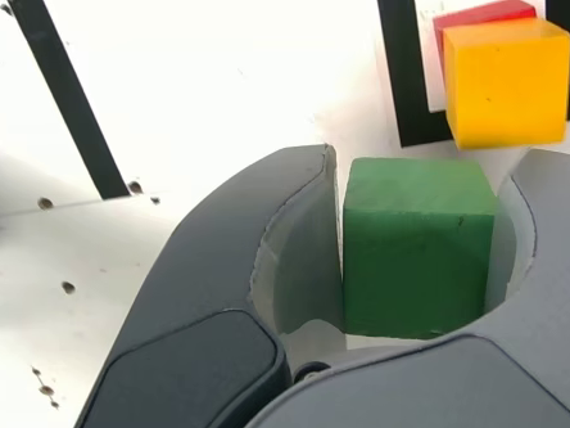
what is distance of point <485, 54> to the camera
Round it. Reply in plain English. Point <485, 54> appears at a camera distance of 7 inches.
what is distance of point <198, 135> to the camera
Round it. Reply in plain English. Point <198, 135> appears at a camera distance of 12 inches.
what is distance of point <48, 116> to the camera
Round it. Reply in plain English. Point <48, 116> appears at a camera distance of 12 inches.
